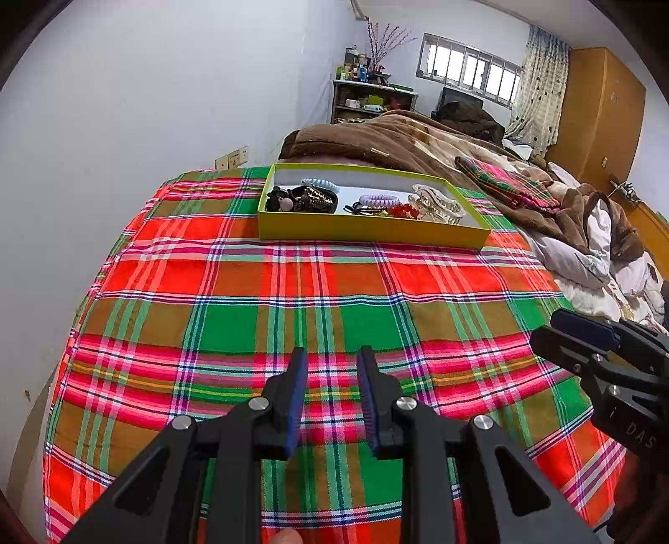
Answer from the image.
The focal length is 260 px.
camera to the spot at pixel (520, 284) distance pls
Answer in m. Answer in a sentence.
In this image, the depth of the spot at pixel (520, 284) is roughly 0.252 metres.

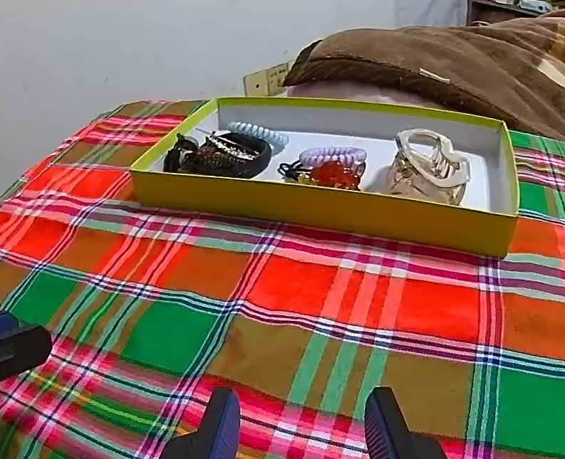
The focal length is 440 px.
camera to the spot at pixel (85, 350) distance pls
Answer in m. Answer in a sentence.
In this image, the depth of the spot at pixel (85, 350) is roughly 0.228 metres.

